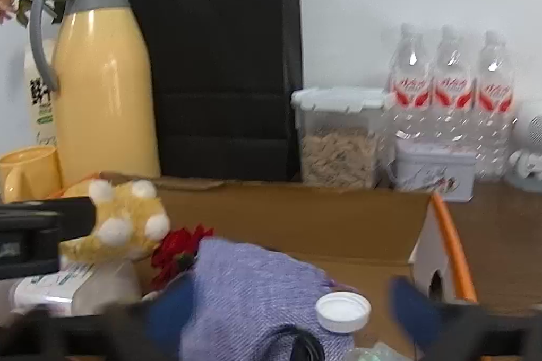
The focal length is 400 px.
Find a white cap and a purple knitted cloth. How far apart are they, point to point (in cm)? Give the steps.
White cap: at (343, 311), depth ≈ 21.3 cm
Purple knitted cloth: at (251, 290), depth ≈ 23.3 cm
Difference across the image ≈ 5.3 cm
Depth difference = 23.3 − 21.3 = 2.0 cm
Distance = √(difference across the image² + depth difference²) = √(5.3² + 2.0²) = 5.7 cm
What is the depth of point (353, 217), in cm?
33.2
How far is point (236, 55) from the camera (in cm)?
50.4
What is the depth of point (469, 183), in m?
0.478
